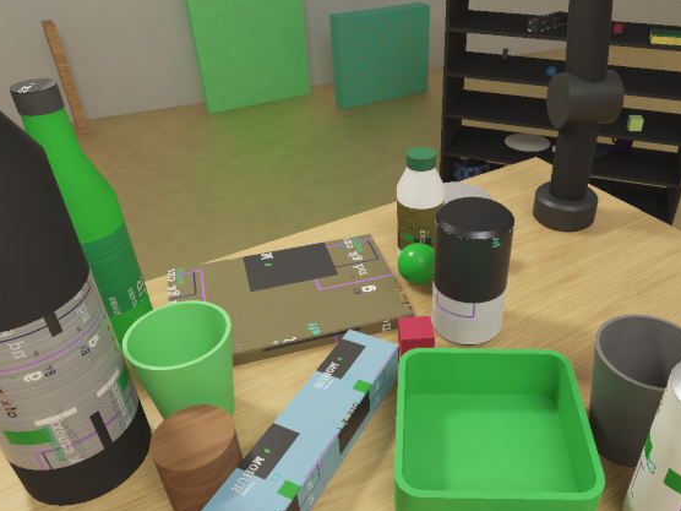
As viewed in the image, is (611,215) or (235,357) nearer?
(235,357)

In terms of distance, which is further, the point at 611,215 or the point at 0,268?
the point at 611,215

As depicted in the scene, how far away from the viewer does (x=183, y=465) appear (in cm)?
37.8

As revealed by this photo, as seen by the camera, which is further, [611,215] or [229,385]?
[611,215]

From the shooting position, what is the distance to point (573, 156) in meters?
0.631

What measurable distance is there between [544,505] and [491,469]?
0.071 m

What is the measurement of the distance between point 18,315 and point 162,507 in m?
0.168

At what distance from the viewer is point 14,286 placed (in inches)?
13.13

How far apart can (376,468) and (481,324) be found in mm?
158

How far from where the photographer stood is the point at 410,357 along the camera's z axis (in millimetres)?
453

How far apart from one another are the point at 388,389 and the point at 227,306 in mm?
182

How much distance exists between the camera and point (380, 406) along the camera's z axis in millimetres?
476

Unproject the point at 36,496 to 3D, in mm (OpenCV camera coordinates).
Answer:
(-206, 166, 430)

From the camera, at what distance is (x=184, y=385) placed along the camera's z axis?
42.1 cm

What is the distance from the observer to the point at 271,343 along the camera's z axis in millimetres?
528

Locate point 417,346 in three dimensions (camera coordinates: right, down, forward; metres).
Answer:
(0.067, 0.078, 0.501)

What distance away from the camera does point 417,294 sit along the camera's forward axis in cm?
59.3
